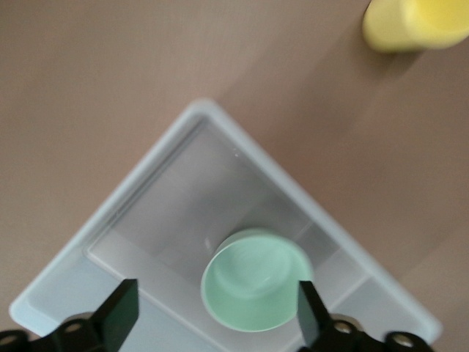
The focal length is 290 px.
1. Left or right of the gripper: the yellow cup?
right
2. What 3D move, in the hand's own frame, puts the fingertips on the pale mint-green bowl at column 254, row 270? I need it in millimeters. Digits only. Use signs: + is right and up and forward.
[+32, -68, +182]
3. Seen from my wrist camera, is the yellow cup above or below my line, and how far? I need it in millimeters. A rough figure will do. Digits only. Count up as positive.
+186
